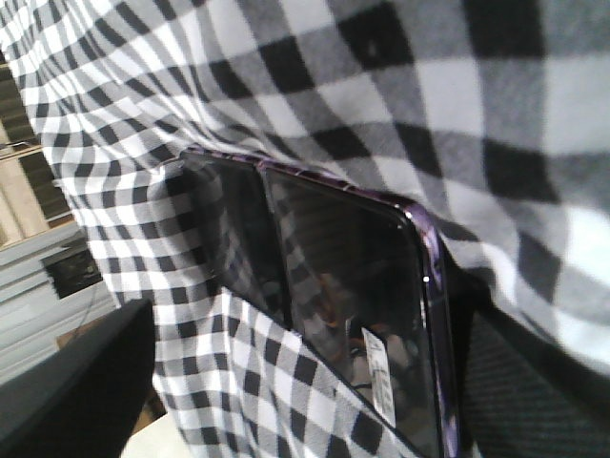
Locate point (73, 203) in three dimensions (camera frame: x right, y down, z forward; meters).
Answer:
(-0.136, -0.006, 0.276)

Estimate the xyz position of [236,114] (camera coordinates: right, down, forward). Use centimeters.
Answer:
(-1.7, -2.4, 11.2)

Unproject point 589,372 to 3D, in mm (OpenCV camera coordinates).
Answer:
(46, 26, 78)

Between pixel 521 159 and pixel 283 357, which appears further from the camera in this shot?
pixel 283 357

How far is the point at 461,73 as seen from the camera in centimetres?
6.3

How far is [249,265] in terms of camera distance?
7.97 inches

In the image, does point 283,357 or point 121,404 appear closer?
point 121,404

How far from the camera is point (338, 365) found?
158 millimetres

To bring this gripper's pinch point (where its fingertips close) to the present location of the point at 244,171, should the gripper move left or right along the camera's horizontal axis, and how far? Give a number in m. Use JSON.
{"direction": "left", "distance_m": 0.022}

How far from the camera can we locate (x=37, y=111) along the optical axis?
0.292m

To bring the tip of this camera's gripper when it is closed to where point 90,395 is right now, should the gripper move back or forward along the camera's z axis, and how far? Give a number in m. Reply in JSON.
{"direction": "back", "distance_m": 0.035}

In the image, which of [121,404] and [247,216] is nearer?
[121,404]

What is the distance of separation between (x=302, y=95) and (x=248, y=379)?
172 millimetres

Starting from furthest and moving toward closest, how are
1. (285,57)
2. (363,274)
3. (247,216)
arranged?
(247,216) → (363,274) → (285,57)

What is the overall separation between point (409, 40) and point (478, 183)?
0.023 metres

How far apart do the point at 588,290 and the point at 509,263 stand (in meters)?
0.016

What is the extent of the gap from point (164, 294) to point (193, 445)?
8.8 cm

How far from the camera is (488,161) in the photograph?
0.218ft

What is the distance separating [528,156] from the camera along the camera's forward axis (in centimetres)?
6.1

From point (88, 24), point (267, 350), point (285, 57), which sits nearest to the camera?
point (285, 57)

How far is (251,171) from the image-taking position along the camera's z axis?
0.161 meters

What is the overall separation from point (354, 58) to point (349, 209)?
0.049m

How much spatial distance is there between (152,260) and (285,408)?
11.2 centimetres

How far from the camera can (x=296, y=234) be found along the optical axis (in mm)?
147

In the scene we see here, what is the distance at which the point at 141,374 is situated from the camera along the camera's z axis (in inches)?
4.31

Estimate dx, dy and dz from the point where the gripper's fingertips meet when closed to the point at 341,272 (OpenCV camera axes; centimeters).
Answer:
(0.9, -1.4, 1.1)

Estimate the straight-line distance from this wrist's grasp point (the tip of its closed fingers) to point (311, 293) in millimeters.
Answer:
34
